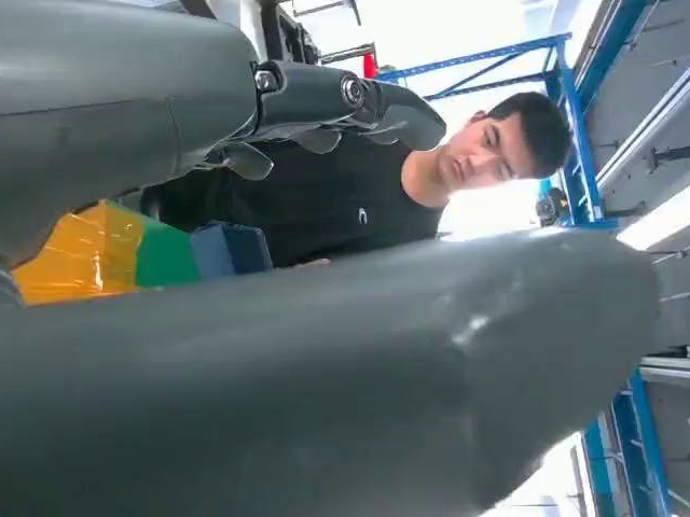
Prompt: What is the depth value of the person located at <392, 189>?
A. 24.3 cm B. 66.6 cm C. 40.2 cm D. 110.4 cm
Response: D.

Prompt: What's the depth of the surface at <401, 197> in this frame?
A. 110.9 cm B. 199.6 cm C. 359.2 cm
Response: A.

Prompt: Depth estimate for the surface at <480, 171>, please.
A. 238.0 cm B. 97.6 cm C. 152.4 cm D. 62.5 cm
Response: B.

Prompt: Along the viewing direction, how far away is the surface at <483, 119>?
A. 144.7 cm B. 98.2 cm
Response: B.

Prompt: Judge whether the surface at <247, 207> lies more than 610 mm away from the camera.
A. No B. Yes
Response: B.

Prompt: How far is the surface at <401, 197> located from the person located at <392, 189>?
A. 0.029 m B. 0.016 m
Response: A.

